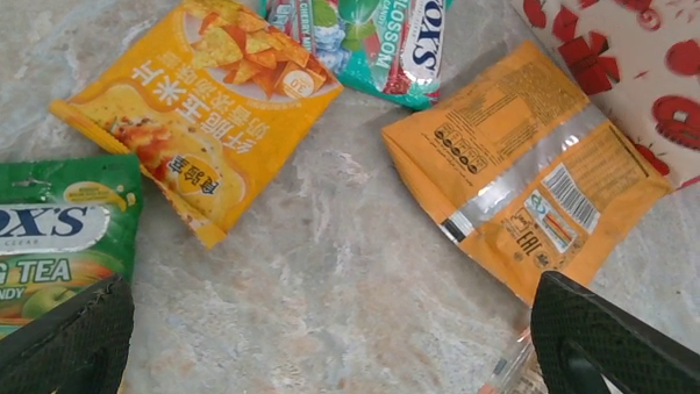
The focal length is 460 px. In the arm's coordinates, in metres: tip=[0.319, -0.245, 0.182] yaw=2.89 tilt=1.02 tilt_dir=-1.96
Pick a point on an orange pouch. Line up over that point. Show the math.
Orange pouch: at (526, 174)
Going straight down, the gripper lands at: (262, 363)
Error right in the image ~ 0.160 m
Error up in the image ~ 0.108 m
Image right, in the arm's axes = (cos(yaw), sin(yaw)) = (cos(2.89), sin(2.89)) = (-0.969, 0.249)
Image up, in the arm's axes = (-sin(yaw), cos(yaw)) = (-0.249, -0.969)
Move = error right * image right + error up * image up = 0.160 * (-0.969, 0.249) + 0.108 * (-0.249, -0.969) = (-0.182, -0.065) m
Target = tip + move = (0.319, -0.245) + (-0.182, -0.065) = (0.137, -0.310) m
Length of the move = sqrt((-0.182)**2 + (-0.065)**2) = 0.193 m
Lined up to begin with (within 0.02 m)? 0.193 >= 0.02, so no
